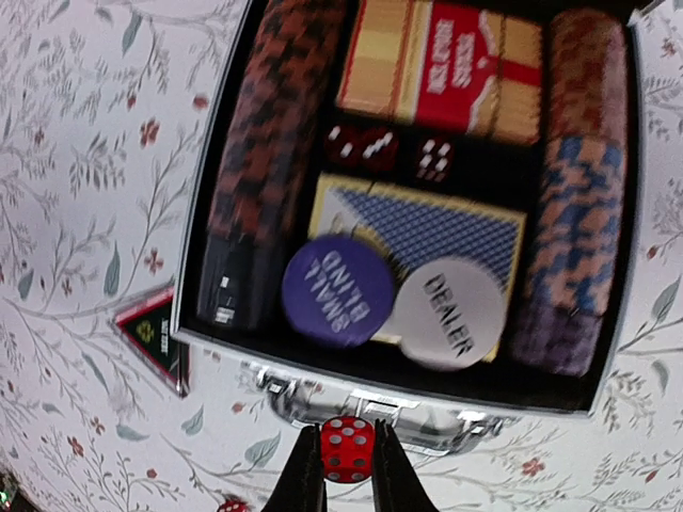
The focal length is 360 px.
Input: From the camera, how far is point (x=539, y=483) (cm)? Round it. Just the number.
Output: 16
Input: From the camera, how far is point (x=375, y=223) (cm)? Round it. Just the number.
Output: 15
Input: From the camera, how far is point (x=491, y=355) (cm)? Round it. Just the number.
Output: 14
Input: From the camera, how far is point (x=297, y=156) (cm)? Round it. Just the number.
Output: 15
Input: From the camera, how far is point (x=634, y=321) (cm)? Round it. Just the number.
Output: 15
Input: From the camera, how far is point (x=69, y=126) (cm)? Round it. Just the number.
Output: 20
